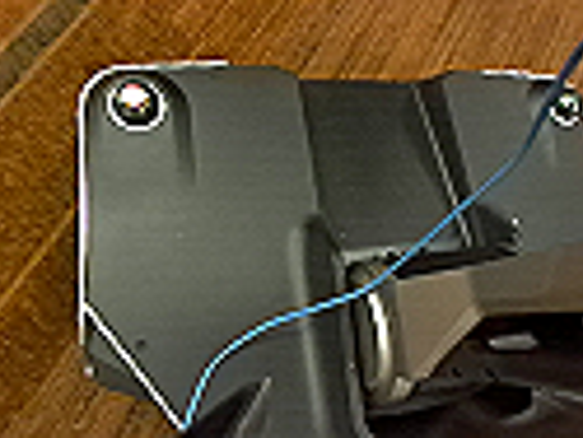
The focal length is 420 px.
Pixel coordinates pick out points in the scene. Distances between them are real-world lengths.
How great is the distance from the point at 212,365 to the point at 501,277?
0.809ft

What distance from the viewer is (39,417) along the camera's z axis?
63.1cm

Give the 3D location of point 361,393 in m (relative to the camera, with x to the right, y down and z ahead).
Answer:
(0.063, 0.157, 0.376)

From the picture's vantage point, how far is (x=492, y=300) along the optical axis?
272 mm

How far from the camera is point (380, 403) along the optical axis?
37.1 centimetres

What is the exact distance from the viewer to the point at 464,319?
0.285 m

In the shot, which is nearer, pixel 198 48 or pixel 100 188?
pixel 100 188

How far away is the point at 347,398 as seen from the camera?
373 millimetres

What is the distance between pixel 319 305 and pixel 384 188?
0.178 metres

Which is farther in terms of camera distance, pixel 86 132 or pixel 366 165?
pixel 366 165

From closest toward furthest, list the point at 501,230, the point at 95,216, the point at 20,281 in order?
the point at 95,216 → the point at 501,230 → the point at 20,281

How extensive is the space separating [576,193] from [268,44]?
56.8 cm

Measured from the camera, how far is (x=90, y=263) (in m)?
0.396

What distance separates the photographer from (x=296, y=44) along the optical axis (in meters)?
0.789

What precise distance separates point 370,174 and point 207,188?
195 millimetres

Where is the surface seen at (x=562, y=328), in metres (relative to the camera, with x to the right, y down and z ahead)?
(0.185, 0.075, 0.275)

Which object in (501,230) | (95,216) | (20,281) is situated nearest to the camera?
(95,216)

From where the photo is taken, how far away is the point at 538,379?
25.1 cm

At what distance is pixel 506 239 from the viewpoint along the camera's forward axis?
1.574 ft

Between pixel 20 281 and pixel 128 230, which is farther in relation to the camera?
pixel 20 281

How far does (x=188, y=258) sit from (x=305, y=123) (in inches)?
7.53

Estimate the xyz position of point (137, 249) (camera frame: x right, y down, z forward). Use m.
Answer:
(-0.141, 0.028, 0.405)

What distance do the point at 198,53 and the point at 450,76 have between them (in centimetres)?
45.3
